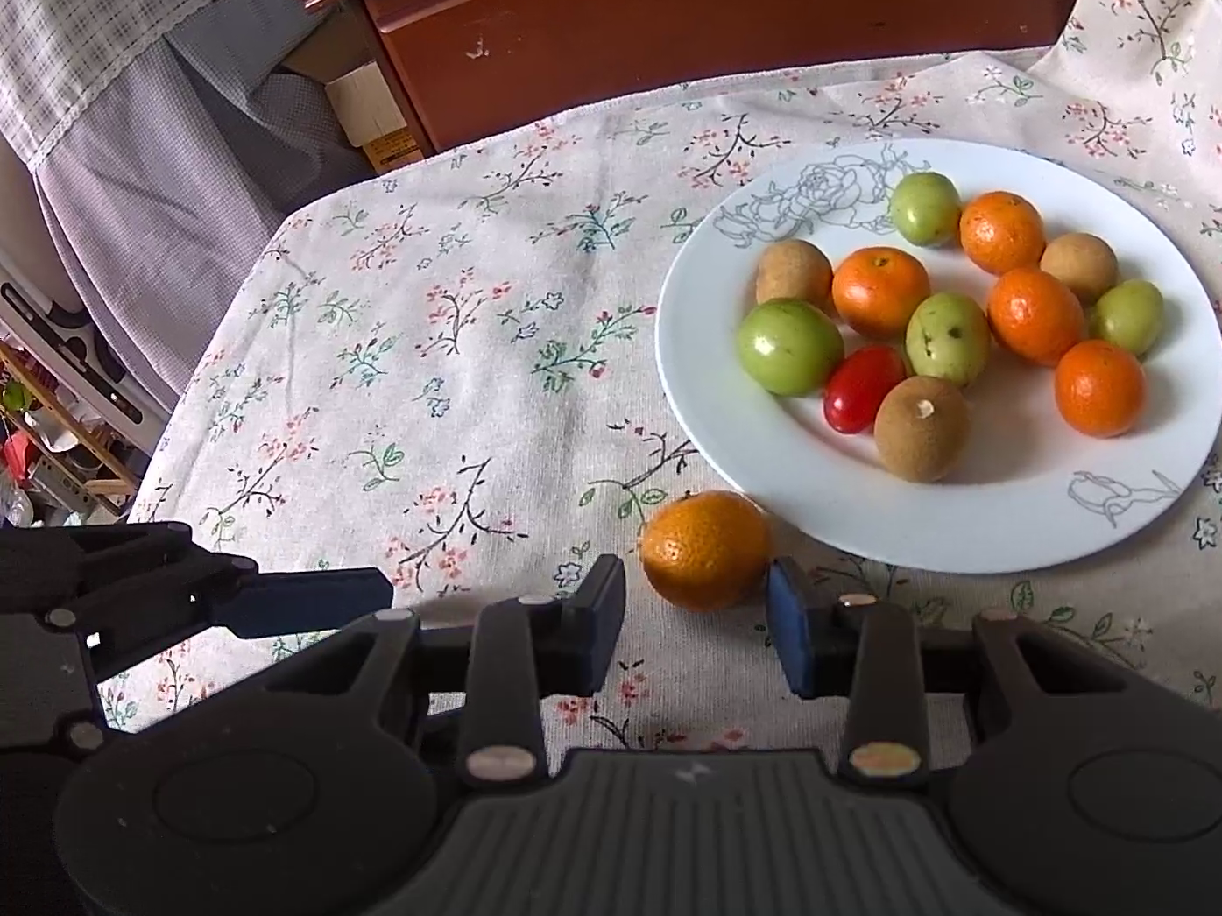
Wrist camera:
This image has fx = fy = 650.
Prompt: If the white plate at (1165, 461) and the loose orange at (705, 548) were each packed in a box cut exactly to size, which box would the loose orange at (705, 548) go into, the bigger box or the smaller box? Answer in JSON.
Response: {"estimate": "the smaller box"}

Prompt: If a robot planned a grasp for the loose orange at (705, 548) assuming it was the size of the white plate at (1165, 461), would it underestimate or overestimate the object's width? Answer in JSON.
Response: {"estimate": "overestimate"}

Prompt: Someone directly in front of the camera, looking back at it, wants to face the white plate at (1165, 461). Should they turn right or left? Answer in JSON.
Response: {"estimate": "left"}

